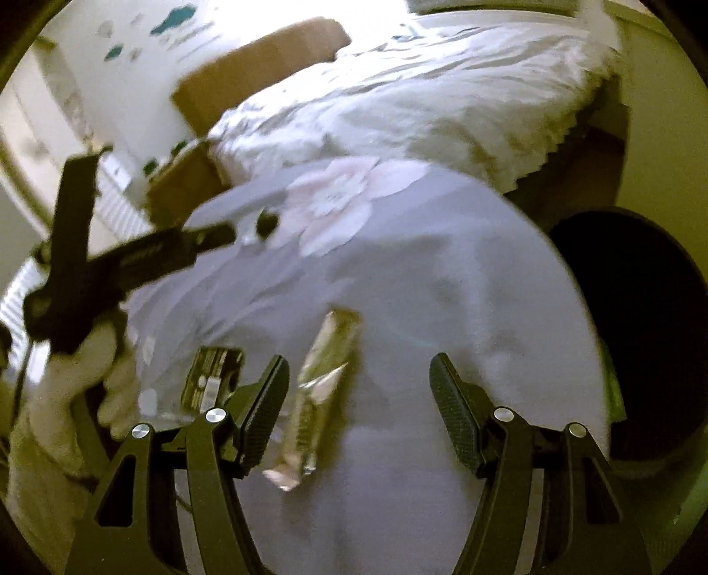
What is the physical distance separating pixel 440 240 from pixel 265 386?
13.3 cm

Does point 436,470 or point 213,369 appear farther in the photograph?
point 213,369

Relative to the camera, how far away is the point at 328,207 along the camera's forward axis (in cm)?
24.7

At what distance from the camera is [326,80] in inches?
56.73

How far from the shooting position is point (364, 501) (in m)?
0.109

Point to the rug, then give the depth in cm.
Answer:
(442, 288), 15.0 cm

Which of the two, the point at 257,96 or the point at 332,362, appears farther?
the point at 257,96

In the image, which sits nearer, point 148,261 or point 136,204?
point 148,261

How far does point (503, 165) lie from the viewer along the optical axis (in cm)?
43.7

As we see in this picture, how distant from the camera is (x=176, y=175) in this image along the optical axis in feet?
4.837

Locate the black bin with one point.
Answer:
(641, 327)

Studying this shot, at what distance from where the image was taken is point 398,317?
0.155 metres

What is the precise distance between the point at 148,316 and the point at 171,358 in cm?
11.4

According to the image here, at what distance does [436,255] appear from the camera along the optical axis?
0.532ft

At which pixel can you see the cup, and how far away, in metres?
[265,223], 0.266 metres

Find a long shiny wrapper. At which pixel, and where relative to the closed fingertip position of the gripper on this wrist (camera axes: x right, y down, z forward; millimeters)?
(320,393), offset (-21, 17, 15)

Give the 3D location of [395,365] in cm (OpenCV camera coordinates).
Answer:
(2.1, 3.7, 14.3)

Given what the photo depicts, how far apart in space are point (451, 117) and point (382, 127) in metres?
0.132

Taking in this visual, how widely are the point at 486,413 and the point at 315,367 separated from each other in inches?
3.96

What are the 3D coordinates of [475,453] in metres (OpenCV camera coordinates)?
(0.035, 0.047, 0.066)

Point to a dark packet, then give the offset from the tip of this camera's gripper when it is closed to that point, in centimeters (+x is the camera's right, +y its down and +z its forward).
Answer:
(212,380), offset (-11.5, 3.0, 6.0)

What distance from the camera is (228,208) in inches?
13.04
